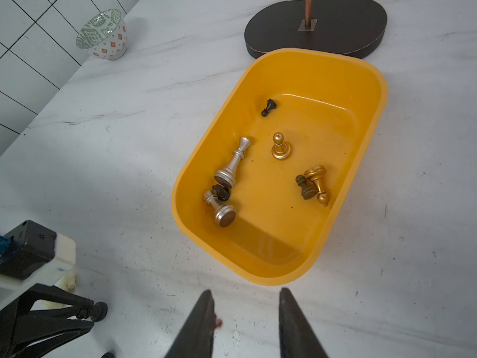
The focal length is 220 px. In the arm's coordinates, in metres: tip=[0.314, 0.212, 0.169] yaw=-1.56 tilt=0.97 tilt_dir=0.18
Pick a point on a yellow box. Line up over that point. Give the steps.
Yellow box: pixel (281, 276)
Spot straight below the gripper: (280, 302)
Gap right in the picture ~ 0.009 m
Gap up in the picture ~ 0.017 m
Picture right, in the arm's axes = (cos(yaw), sin(yaw)) = (cos(-1.56), sin(-1.56)) = (0.011, -1.000)
Picture up, in the arm's axes = (-sin(yaw), cos(yaw)) = (1.000, 0.011)
Move = gap right * picture right + gap up * picture up = 0.009 * (0.011, -1.000) + 0.017 * (1.000, 0.011) = (0.017, -0.009) m
Goal = tip + move = (0.314, 0.212) + (0.017, -0.009) = (0.331, 0.203) m
Distance to move = sqrt(0.017**2 + (-0.009)**2) = 0.019 m
Lined up before moving (within 0.02 m)? 0.019 < 0.02, so yes
